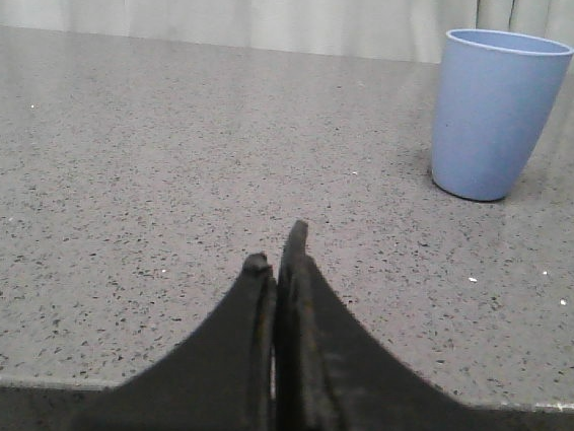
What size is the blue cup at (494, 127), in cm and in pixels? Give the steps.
Physical span: about 12.2 cm
Edges: (481, 200), (512, 32)
Apparent span = sqrt((512 - 481)^2 + (200 - 32)^2) = 171 px
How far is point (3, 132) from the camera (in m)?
0.390
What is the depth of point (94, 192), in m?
0.317
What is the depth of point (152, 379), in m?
0.066
